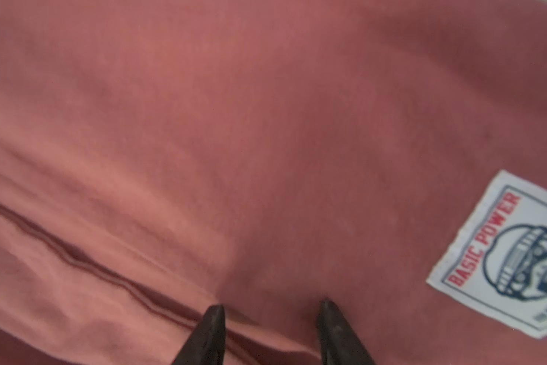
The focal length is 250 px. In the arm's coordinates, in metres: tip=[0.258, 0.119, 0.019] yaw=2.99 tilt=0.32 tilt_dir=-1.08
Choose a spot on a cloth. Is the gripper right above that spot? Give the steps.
Cloth: pixel (238, 132)
Where the gripper would land: (268, 313)
Gap right in the image ≈ -0.011 m
Gap up in the image ≈ 0.065 m
Image right, in the arm's axes = (cos(yaw), sin(yaw)) = (cos(2.99), sin(2.99)) = (-0.989, 0.151)
Image up, in the arm's axes = (-sin(yaw), cos(yaw)) = (-0.151, -0.989)
Move = gap right × image right + gap up × image up = -0.011 × (-0.989, 0.151) + 0.065 × (-0.151, -0.989) = (0.001, -0.066) m
Target = tip + move = (0.258, 0.119) + (0.001, -0.066) = (0.259, 0.053) m
Distance to move = √(0.001² + (-0.066)²) = 0.066 m
Lined up (within 0.02 m)? 0.066 ≥ 0.02, so no
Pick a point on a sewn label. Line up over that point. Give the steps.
Sewn label: pixel (534, 260)
Where the gripper would land: (268, 313)
Gap right in the image ≈ 0.085 m
Gap up in the image ≈ 0.028 m
Image right, in the arm's axes = (cos(yaw), sin(yaw)) = (cos(2.99), sin(2.99)) = (-0.989, 0.151)
Image up, in the arm's axes = (-sin(yaw), cos(yaw)) = (-0.151, -0.989)
Move = gap right × image right + gap up × image up = 0.085 × (-0.989, 0.151) + 0.028 × (-0.151, -0.989) = (-0.088, -0.015) m
Target = tip + move = (0.258, 0.119) + (-0.088, -0.015) = (0.170, 0.104) m
Distance to move = √((-0.088)² + (-0.015)²) = 0.089 m
Lined up already (within 0.02 m)? 0.089 ≥ 0.02, so no
